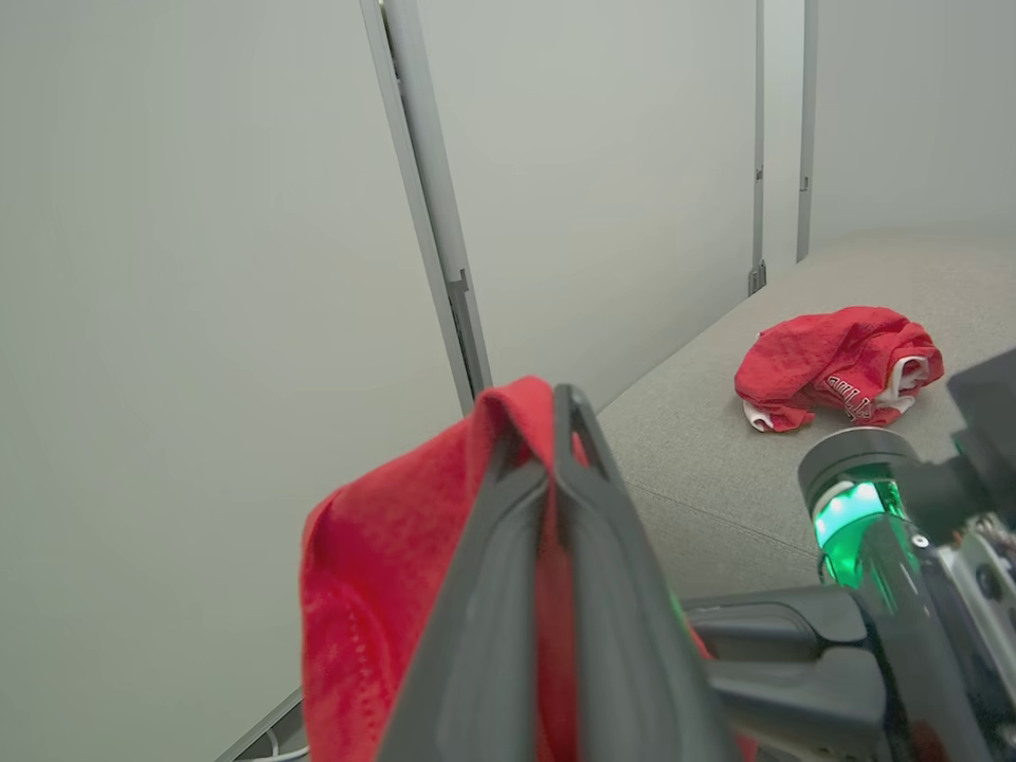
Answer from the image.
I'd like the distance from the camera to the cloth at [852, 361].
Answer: 49.0 centimeters
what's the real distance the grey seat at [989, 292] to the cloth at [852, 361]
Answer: 44.1 centimeters
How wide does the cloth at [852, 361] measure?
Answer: 9.3 centimeters
